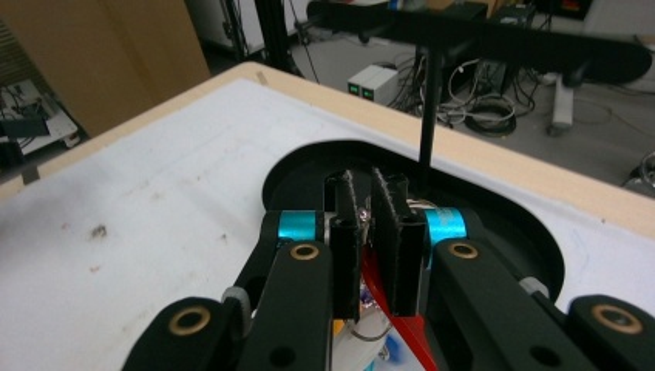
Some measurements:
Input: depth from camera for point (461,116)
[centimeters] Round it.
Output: 159 centimeters
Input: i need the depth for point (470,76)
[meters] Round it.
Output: 1.69 meters
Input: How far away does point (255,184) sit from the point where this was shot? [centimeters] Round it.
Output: 42 centimeters
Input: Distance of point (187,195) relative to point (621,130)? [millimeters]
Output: 1757 millimeters
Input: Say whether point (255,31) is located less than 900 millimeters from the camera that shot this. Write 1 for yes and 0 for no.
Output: 0
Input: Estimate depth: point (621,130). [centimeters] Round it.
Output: 142 centimeters
